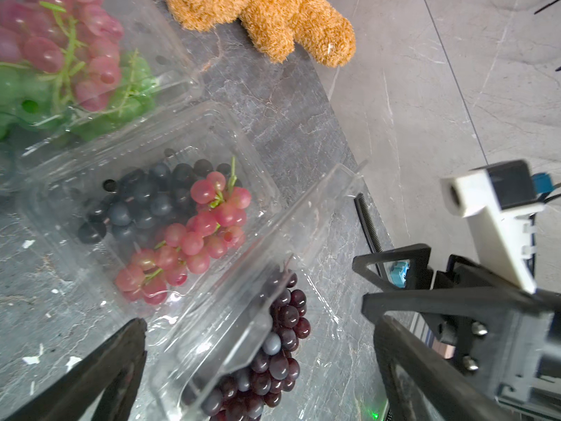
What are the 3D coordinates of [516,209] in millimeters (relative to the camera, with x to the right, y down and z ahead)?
(156, -1, 170)

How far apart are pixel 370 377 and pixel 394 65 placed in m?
0.507

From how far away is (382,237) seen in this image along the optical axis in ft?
1.668

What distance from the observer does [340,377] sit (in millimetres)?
351

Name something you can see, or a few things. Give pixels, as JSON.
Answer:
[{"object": "basket", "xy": [180, 69]}]

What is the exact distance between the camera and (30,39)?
12.4 centimetres

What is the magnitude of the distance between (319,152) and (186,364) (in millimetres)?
346

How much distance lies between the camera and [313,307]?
0.341 meters

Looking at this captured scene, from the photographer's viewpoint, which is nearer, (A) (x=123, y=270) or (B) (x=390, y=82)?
(A) (x=123, y=270)

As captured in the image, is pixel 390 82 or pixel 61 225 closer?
pixel 61 225

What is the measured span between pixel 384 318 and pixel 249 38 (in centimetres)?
39.6

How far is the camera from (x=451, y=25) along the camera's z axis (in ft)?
1.250

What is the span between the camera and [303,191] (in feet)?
1.224

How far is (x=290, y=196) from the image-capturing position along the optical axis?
0.352 m

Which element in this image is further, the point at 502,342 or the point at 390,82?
the point at 390,82

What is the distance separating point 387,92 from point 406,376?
0.501m

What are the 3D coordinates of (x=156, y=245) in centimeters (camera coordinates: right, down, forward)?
(-10.5, 2.7, 19.2)

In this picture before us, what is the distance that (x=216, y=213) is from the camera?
0.630ft
